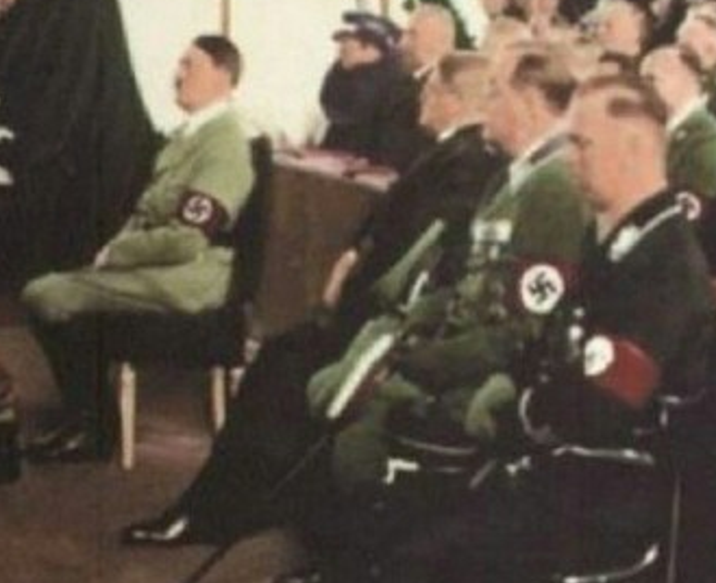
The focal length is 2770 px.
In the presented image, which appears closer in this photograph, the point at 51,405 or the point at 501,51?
the point at 501,51

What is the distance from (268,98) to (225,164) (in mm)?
2647

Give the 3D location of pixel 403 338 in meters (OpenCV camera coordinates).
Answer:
(0.10, 0.10, 5.84)

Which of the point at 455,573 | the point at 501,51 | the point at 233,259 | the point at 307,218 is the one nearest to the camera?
the point at 455,573

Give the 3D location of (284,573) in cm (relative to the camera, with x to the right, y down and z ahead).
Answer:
(-17, 66, 654)

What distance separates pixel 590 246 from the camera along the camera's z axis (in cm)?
488

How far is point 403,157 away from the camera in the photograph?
9.10 metres

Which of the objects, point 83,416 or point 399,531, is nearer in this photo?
point 399,531

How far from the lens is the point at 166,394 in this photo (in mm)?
8839

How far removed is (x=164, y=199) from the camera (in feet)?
24.4

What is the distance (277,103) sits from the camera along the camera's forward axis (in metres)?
9.99

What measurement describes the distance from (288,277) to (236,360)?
184cm

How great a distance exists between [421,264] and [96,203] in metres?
3.79

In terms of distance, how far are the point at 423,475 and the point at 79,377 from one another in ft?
8.95

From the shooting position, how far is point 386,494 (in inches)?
202

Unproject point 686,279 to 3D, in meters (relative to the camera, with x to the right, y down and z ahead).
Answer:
(0.56, -0.02, 4.69)

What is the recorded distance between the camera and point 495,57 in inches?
246

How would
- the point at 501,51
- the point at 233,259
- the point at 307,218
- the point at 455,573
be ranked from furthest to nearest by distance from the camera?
the point at 307,218 → the point at 233,259 → the point at 501,51 → the point at 455,573

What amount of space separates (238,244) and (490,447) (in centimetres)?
241

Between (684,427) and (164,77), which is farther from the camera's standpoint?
(164,77)

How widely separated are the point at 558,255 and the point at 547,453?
49 centimetres

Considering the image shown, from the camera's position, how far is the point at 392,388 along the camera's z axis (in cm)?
578

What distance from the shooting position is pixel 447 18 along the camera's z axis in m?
8.71
